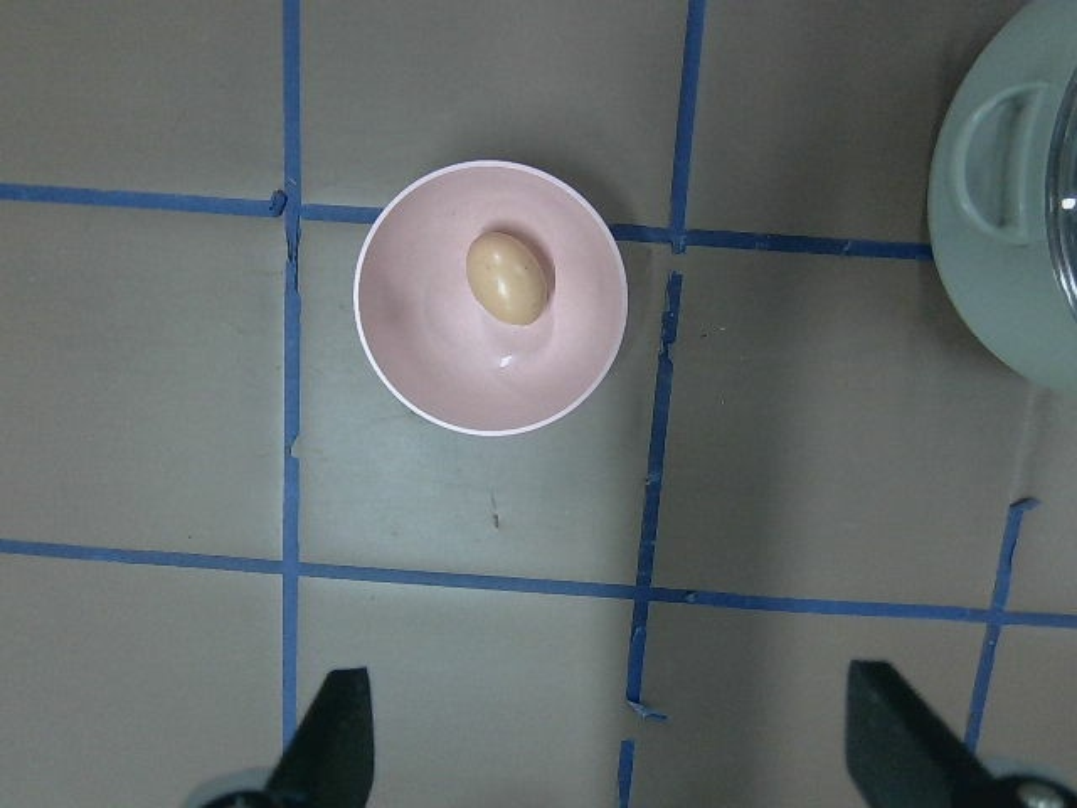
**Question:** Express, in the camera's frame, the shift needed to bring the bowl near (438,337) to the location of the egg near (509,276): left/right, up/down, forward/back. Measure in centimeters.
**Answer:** right 4.6cm, up 3.1cm, back 3.9cm

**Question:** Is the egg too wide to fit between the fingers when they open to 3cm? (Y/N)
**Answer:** Y

